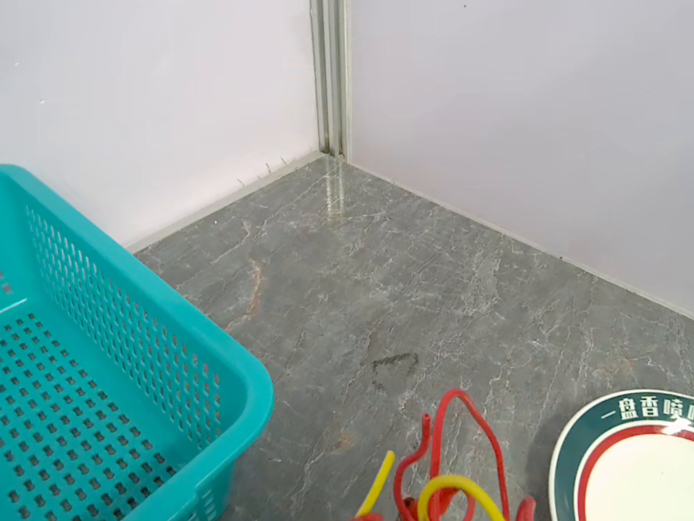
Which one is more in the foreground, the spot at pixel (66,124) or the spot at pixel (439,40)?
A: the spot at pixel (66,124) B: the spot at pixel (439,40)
A: the spot at pixel (66,124)
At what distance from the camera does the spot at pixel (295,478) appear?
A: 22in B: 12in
B: 12in
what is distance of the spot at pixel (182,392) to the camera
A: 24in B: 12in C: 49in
B: 12in
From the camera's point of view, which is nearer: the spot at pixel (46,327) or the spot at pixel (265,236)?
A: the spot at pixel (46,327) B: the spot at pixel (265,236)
A: the spot at pixel (46,327)
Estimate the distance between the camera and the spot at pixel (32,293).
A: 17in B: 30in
A: 17in
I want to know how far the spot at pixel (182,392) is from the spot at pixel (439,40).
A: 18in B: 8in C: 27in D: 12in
A: 18in
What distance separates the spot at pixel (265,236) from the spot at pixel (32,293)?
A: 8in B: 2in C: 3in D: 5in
A: 8in
